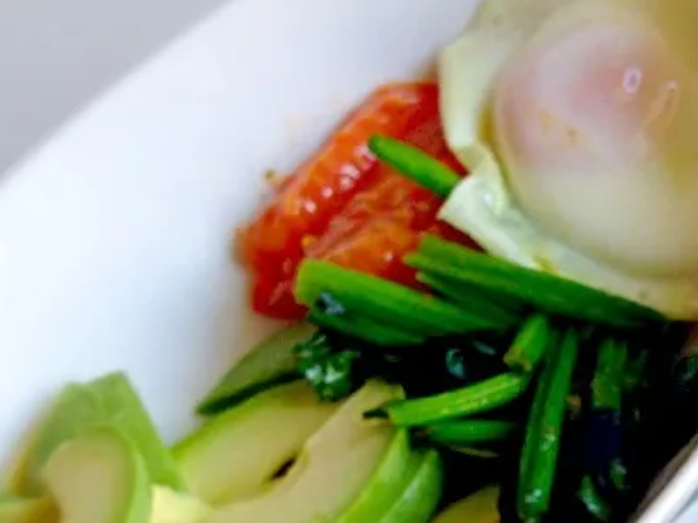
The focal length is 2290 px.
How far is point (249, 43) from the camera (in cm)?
44.1
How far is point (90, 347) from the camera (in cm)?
42.8
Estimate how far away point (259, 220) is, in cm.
44.3
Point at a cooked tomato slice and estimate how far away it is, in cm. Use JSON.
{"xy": [340, 194], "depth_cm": 44.6}
